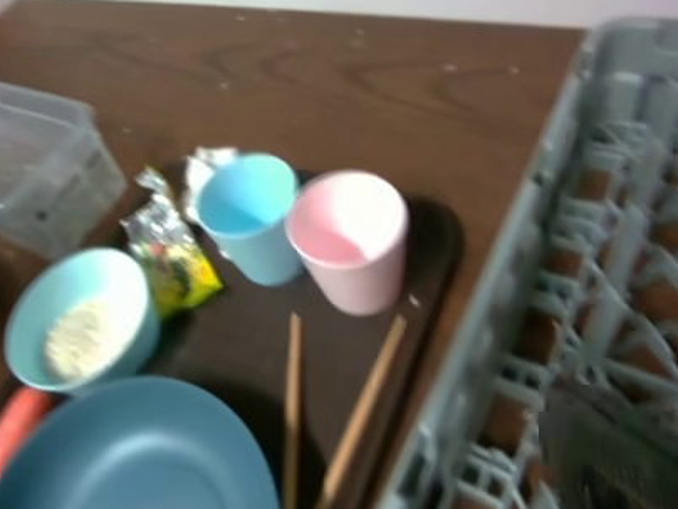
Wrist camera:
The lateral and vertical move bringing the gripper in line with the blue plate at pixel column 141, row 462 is 0.09 metres to the left and 0.23 metres down.
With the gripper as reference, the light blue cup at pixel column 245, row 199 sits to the left.
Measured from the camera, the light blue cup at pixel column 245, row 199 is 0.42 metres away.
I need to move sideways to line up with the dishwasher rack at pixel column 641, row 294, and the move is 0.24 metres to the right.
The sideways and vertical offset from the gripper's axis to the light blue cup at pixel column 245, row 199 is 0.02 metres to the left and 0.08 metres down.
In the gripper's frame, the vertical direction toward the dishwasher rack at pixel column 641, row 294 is down.
